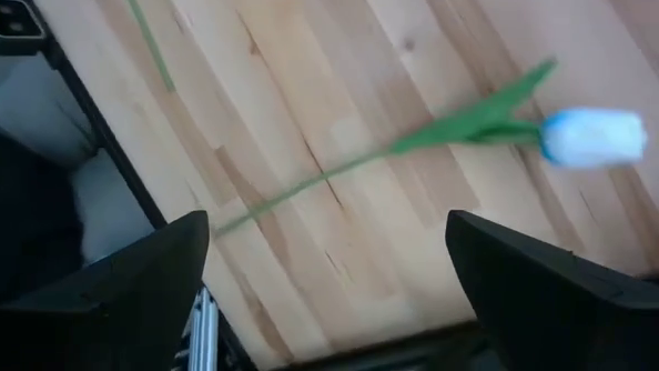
> Align with the white bud: left or right?
right
> Looking through the gripper camera, what's the vertical distance between the gripper's aim line and the white bud? Give it in centimeters. Number only. Count down as positive.
-0.3
> what's the forward distance to the white bud from the fingertips along the gripper's axis
Give it in centimeters. Number only.
8.8
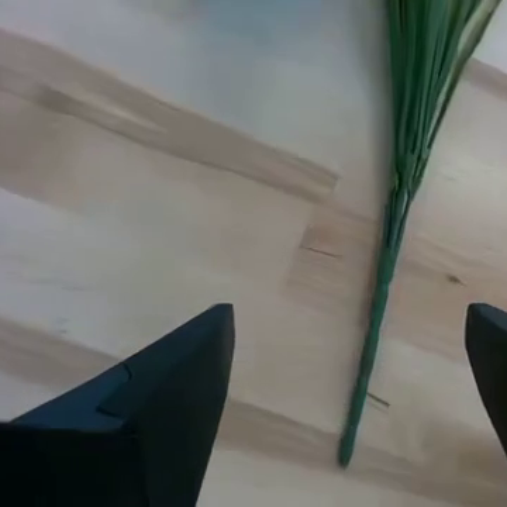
> Align with the loose green stem at <380, 304>: left or right?
right
> what's the forward distance to the loose green stem at <380, 304> from the fingertips along the gripper's axis
Give it in centimeters. Number only.
7.2
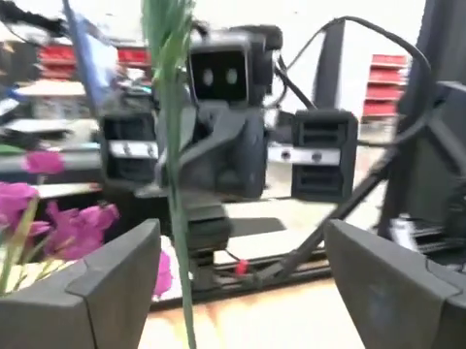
> Align with the green stem at <175, 174>: left or right?
left
> what's the forward distance to the green stem at <175, 174> from the fingertips along the gripper's axis
Give it in centimeters. Number only.
4.7
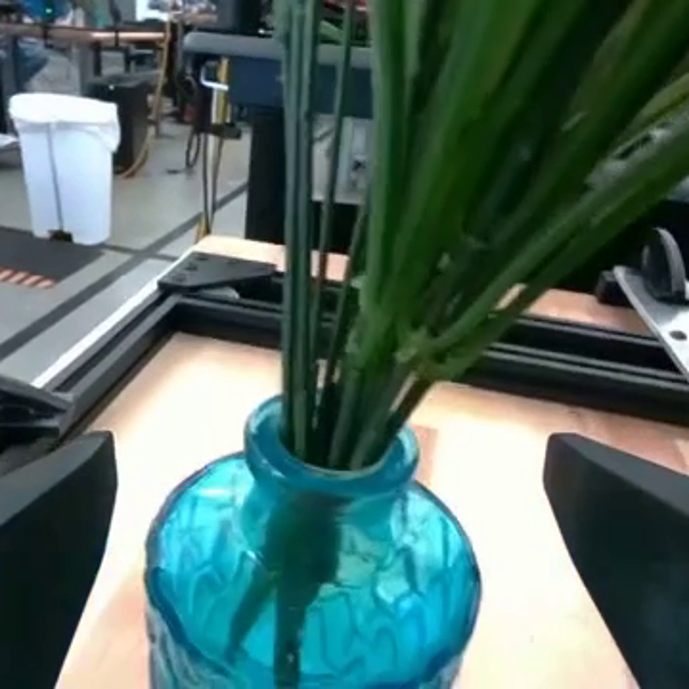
> Align with the black frame rail at <234, 288>: left or right?
left
> what's the forward distance to the black frame rail at <234, 288> from the fingertips along the gripper's axis
Give it in centimeters. Number only.
27.7
